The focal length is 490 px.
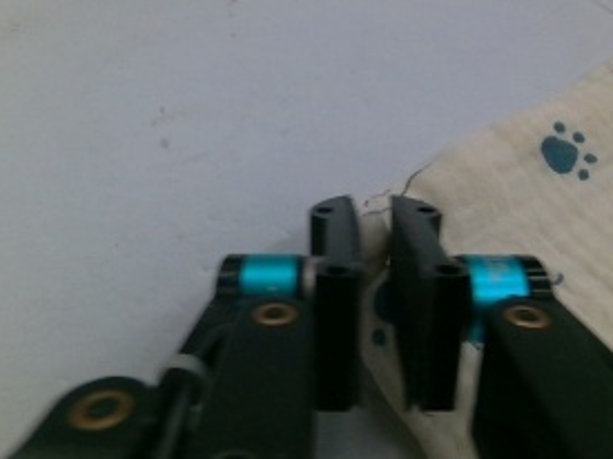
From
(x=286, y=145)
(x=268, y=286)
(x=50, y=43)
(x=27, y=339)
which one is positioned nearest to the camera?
(x=268, y=286)

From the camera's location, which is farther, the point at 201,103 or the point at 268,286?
the point at 201,103

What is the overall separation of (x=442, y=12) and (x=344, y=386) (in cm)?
13.2

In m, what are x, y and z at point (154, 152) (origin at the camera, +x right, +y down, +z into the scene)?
(-0.041, -0.021, 0.133)

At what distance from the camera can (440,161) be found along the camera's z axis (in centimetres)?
12.6

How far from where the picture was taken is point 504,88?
14.1 centimetres

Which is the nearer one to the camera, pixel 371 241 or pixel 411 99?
pixel 371 241

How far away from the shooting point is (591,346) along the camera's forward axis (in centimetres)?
6.2

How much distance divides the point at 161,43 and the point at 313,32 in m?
0.048

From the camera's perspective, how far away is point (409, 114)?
0.137 metres

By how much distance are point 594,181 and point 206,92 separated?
4.37 inches

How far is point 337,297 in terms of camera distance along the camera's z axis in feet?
0.246

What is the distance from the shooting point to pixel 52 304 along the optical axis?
113 mm

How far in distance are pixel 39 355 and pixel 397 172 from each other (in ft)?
0.311

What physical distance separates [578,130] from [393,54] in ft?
0.193

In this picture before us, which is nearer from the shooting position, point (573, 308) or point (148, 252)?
point (573, 308)

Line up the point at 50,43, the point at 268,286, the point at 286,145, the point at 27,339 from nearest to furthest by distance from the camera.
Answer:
the point at 268,286, the point at 27,339, the point at 286,145, the point at 50,43

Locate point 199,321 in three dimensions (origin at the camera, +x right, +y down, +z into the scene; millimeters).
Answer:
(-16, 14, 75)

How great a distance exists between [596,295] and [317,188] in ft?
0.222

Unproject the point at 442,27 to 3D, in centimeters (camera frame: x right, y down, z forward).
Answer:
(4.5, -6.6, 15.5)

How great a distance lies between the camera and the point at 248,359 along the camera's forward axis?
0.062 m

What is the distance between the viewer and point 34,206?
126 millimetres

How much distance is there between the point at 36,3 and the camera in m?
0.164
